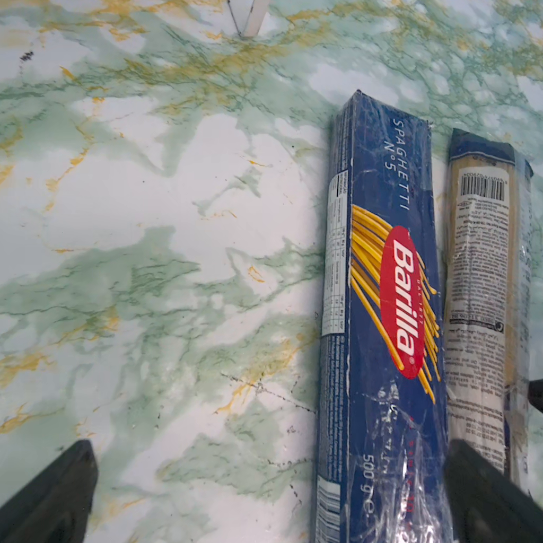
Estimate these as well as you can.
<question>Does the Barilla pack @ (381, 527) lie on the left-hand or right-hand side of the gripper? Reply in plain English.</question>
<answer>Right, as far as I can tell.</answer>
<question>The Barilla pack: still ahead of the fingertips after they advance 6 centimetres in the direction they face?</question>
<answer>No</answer>
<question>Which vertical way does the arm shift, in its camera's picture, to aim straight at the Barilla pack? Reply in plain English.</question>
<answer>Looks like down.</answer>
